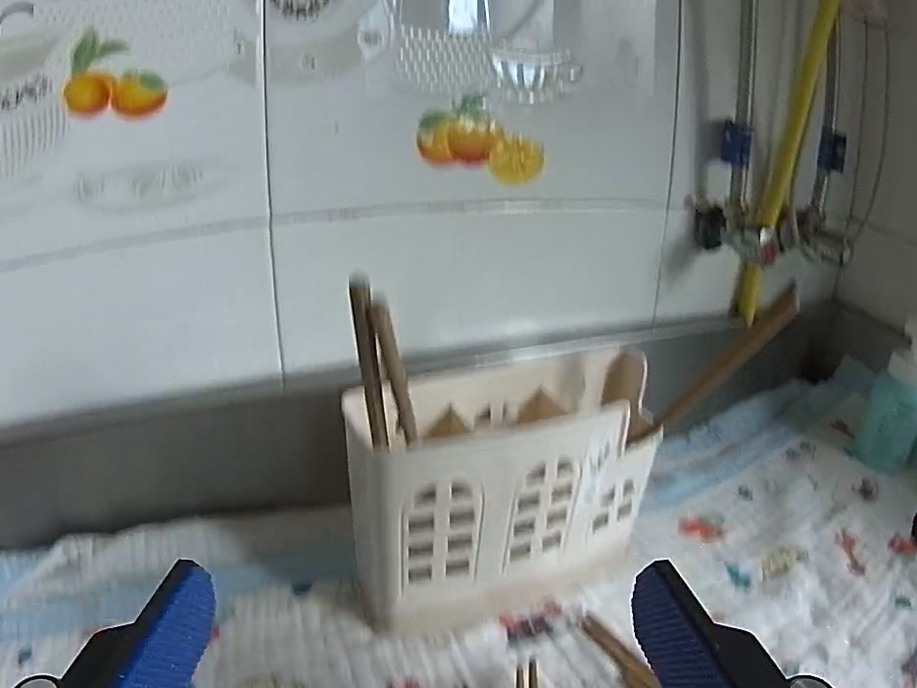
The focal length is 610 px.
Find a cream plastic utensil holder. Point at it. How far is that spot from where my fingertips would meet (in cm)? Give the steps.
Where the fingertips would meet: at (422, 561), depth ≈ 13.1 cm
Cream plastic utensil holder: at (496, 516), depth ≈ 32.4 cm
Ahead = object depth - fingertip depth = 32.4 - 13.1 = 19.3 cm
Right of the fingertips ≈ 4.0 cm
Down from the fingertips ≈ 2.6 cm
Distance = √(ahead² + right² + down²) = √(19.3² + 4.0² + 2.6²) = 19.9 cm
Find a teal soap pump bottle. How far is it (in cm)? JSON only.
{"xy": [892, 404], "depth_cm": 47.0}
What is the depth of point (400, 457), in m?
0.283
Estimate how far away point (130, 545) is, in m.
0.367
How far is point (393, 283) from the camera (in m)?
0.417
